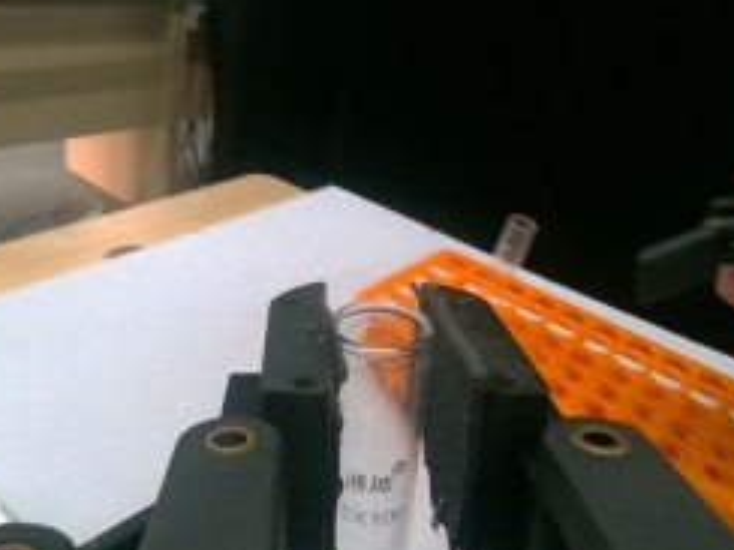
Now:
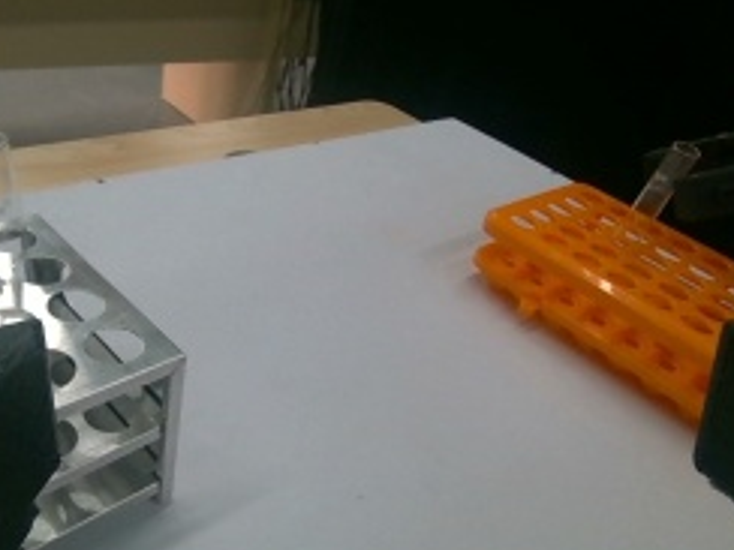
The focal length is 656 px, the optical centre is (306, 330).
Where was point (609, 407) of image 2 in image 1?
hidden
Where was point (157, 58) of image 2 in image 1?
[54, 135]
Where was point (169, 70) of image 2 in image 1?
[71, 144]
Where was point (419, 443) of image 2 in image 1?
hidden
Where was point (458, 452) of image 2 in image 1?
hidden
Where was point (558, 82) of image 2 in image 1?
[441, 127]
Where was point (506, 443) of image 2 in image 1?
hidden
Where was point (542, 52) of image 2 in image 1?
[424, 100]
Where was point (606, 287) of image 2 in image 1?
hidden
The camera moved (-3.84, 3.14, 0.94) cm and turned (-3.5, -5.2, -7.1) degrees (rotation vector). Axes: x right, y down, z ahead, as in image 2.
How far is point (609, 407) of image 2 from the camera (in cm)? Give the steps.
Same point in image 1: hidden, so can't triangulate
Depth ≈ 35.4 cm
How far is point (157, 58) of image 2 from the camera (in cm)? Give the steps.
Same point in image 1: (54, 135)
Lens distortion: small
Without the rotation = (54, 135) rotated by (3.5, 5.2, 7.1) degrees = (143, 71)
Parallax in x = 143 - 157 = -14 px
Pixels from centre = 143 - 306 = -163 px
Depth = (focal length · move right - pixels from centre · move ahead) / parallax = (656 · (-3.84) - (-163) · 0.94) / (-14) = (-2519.04 - (-153.22)) / (-14) = -2365.82 / (-14) = 169.0 cm
